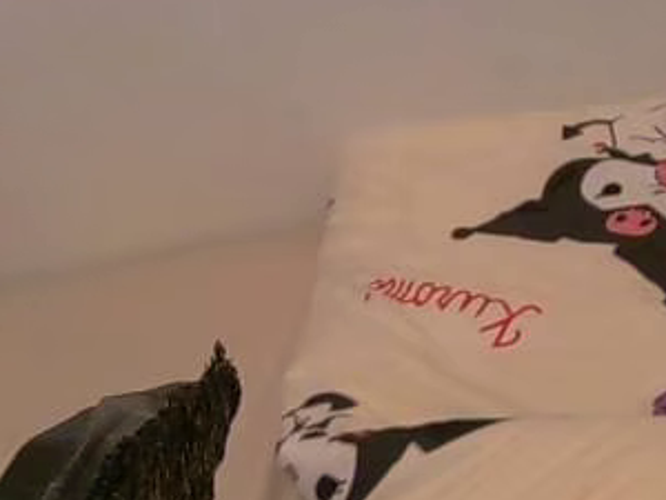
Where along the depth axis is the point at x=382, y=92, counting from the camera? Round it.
Estimated at 86 cm.

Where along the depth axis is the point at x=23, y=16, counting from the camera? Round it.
Estimated at 86 cm.

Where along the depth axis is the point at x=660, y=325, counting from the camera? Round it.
Estimated at 58 cm.

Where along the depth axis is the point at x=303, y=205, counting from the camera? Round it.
Estimated at 92 cm.

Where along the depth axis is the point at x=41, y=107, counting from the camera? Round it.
Estimated at 89 cm.

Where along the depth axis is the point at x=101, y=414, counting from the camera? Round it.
Estimated at 9 cm.

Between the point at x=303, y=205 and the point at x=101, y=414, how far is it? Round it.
roughly 83 cm

